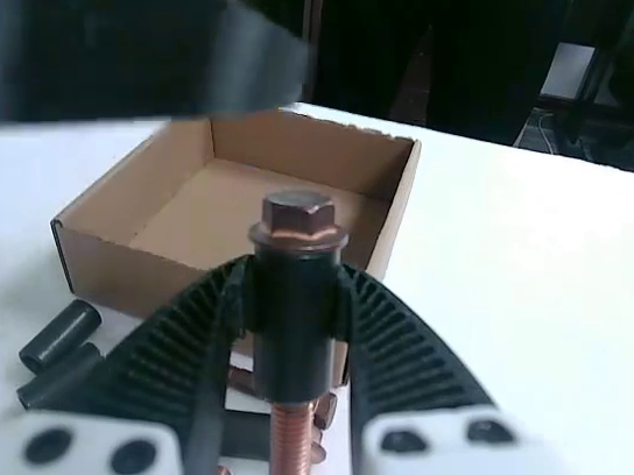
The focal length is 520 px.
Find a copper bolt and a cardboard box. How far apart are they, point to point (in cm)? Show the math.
Copper bolt: pixel (290, 419), depth ≈ 13.2 cm
Cardboard box: pixel (174, 210), depth ≈ 34.0 cm
Offset in the image plane ≈ 9.6 cm
Depth offset = 34.0 - 13.2 = 20.8 cm
Straight-line distance = √(offset in the image plane² + depth offset²) = √(9.6² + 20.8²) = 22.9 cm
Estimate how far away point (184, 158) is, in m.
0.353
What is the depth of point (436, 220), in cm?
35.3
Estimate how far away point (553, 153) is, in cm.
167.4
